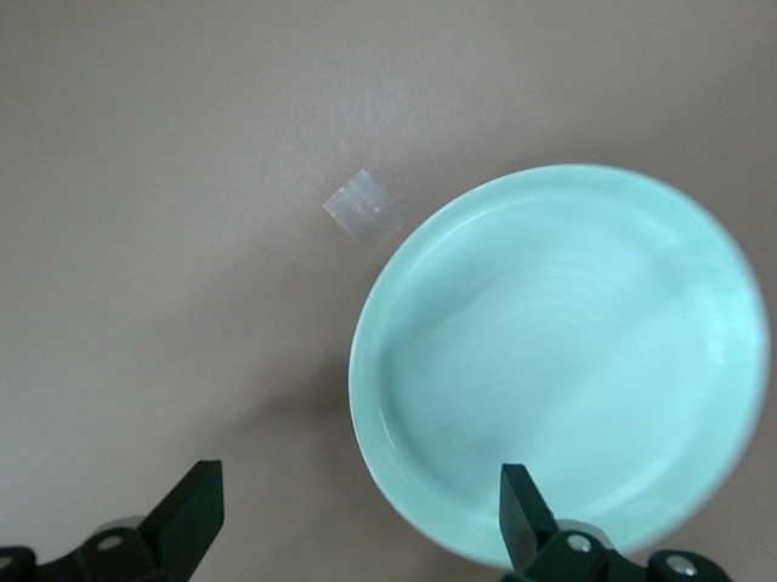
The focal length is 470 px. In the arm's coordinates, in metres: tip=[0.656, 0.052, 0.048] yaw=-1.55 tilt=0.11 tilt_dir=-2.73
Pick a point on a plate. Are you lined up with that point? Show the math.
Plate: pixel (565, 326)
Going straight down, the gripper lands at: (364, 419)
Error right in the image ≈ 0.092 m
Error up in the image ≈ 0.036 m
Image right, in the arm's axes = (cos(yaw), sin(yaw)) = (cos(-1.55), sin(-1.55)) = (0.021, -1.000)
Image up, in the arm's axes = (-sin(yaw), cos(yaw)) = (1.000, 0.021)
Move = error right × image right + error up × image up = 0.092 × (0.021, -1.000) + 0.036 × (1.000, 0.021) = (0.038, -0.091) m
Target = tip + move = (0.656, 0.052) + (0.038, -0.091) = (0.694, -0.039) m
Distance to move = √(0.038² + (-0.091)²) = 0.099 m
Lined up (within 0.02 m)? 0.099 ≥ 0.02, so no
